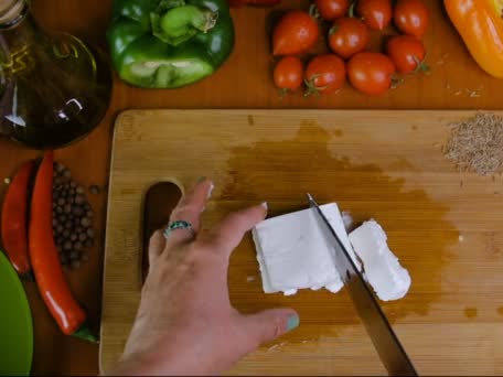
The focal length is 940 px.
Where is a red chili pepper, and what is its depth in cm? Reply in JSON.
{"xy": [49, 257], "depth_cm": 65.5}
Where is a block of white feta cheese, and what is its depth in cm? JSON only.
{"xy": [299, 251], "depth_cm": 65.8}
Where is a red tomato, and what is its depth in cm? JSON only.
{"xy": [295, 33], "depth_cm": 69.4}
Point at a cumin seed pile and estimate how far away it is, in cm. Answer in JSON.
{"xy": [480, 143], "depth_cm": 69.9}
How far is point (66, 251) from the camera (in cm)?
67.0
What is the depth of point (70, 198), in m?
0.675
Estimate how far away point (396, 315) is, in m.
0.669
